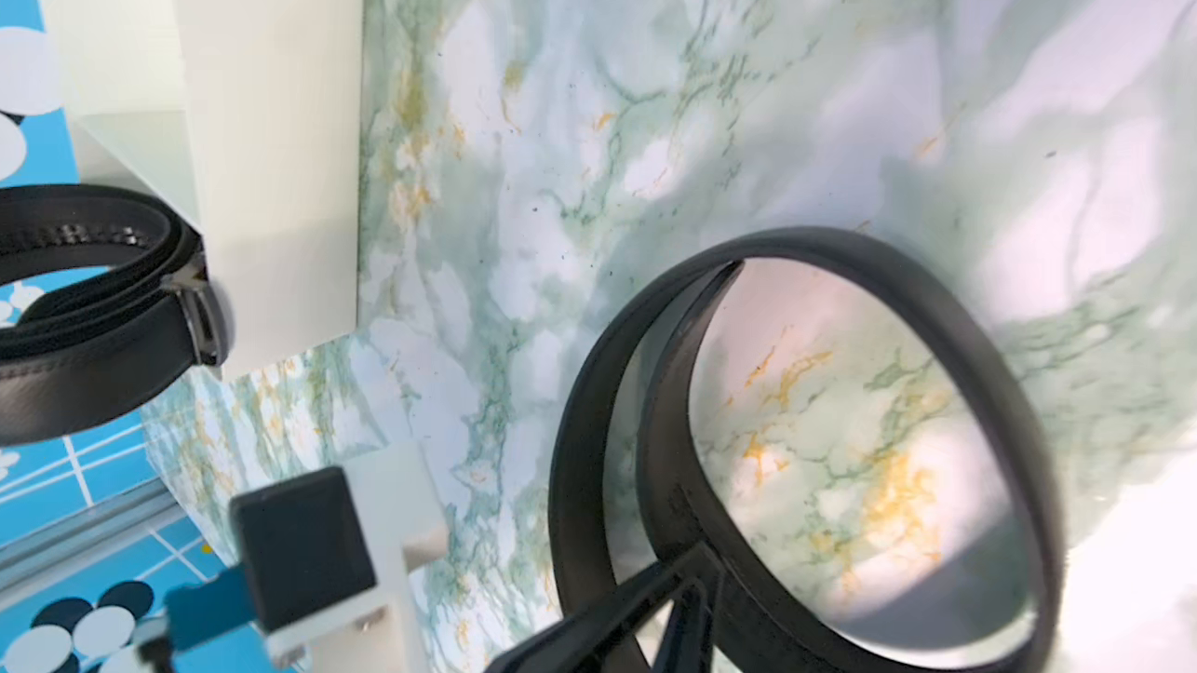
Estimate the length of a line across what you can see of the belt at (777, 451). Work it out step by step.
Actual span: about 15.0 cm
Endpoints: (582, 366), (1061, 575)
Apparent span = sqrt((1061 - 582)^2 + (575 - 366)^2) = 523 px
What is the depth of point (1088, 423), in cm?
15.6
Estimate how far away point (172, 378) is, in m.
0.259
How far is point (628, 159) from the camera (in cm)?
20.6
